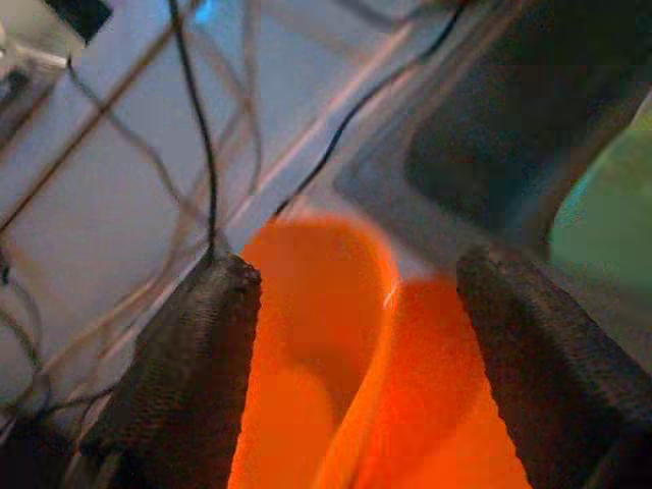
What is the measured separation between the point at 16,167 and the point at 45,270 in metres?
0.113

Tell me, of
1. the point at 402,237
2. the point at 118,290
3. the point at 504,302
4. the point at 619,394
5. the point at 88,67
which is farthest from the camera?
the point at 118,290

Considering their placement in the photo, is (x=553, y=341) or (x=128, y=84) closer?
(x=553, y=341)

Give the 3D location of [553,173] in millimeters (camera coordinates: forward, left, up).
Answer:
(432, -240, 80)

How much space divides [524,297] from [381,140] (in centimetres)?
35.2

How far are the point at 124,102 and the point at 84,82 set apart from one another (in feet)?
0.118

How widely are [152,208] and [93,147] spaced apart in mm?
79

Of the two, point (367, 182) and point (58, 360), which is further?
point (58, 360)

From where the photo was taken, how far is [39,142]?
37.6 centimetres

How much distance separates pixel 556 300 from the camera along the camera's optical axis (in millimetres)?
72

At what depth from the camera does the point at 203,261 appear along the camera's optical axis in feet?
1.535

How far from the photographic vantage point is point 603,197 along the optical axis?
33.4cm

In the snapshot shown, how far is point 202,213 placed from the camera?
44.6 cm

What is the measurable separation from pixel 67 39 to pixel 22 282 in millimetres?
256

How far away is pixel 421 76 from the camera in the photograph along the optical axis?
0.426 meters

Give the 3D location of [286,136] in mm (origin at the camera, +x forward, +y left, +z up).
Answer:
(457, 45, 126)

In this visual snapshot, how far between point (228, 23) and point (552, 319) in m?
0.424

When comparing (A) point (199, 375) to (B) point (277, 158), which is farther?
(B) point (277, 158)

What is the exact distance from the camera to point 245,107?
0.430 meters

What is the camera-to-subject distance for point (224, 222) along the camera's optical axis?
0.468 m

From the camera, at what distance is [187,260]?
1.525ft

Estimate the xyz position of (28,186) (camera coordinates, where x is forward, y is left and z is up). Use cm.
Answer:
(39.1, 28.6, 6.0)

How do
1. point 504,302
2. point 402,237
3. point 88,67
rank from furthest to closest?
point 88,67
point 402,237
point 504,302
